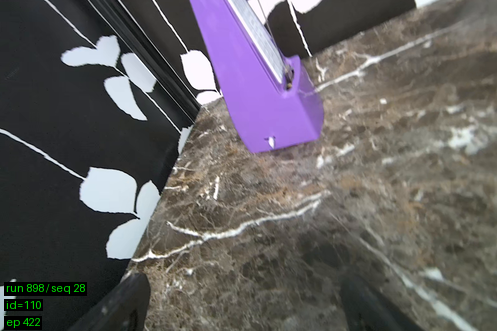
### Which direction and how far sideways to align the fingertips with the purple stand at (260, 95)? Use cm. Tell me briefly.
Around 2.0 cm right.

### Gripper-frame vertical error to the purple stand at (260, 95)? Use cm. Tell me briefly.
Target offset 4.3 cm up.

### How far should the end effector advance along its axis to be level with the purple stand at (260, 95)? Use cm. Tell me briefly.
19.3 cm.

